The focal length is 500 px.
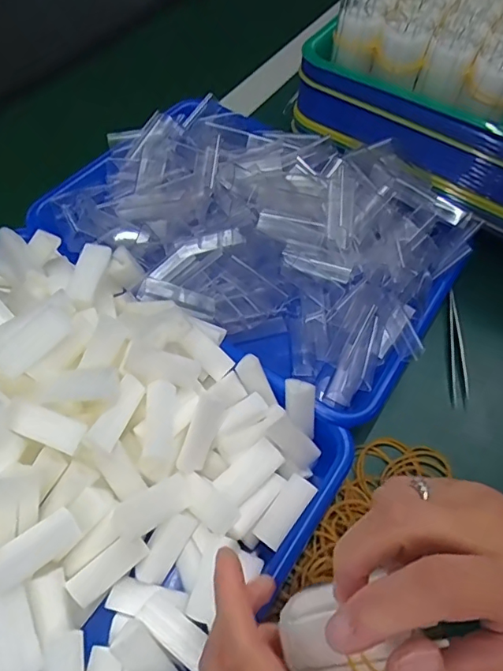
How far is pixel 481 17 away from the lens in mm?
414

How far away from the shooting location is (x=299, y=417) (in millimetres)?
326

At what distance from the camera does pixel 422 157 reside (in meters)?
0.439

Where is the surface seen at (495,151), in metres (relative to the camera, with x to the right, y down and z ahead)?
(0.198, -0.149, 0.401)

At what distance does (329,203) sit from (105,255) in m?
0.172

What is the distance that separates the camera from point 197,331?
33.2 centimetres

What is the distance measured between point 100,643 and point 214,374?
16.6cm

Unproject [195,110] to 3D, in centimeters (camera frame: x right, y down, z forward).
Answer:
(-5.7, -23.2, 51.0)

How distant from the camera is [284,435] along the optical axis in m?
0.310

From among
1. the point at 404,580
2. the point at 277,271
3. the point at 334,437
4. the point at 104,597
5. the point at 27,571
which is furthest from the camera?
the point at 277,271

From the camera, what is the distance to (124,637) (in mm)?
259

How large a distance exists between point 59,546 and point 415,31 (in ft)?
1.463

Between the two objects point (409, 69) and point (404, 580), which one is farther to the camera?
point (409, 69)

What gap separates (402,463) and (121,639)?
0.211m

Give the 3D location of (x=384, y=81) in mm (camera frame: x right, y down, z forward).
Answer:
(111, -211, 413)

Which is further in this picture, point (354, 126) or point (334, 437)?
point (354, 126)

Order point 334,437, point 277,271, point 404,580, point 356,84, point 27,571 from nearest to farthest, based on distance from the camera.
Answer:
point 404,580, point 27,571, point 334,437, point 277,271, point 356,84

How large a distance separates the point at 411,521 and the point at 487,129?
33.4 cm

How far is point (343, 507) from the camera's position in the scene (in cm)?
32.5

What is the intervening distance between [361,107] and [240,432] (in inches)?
12.15

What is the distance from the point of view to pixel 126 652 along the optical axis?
0.258 m

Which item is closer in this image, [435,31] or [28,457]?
[28,457]

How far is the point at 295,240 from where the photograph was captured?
38.2 centimetres
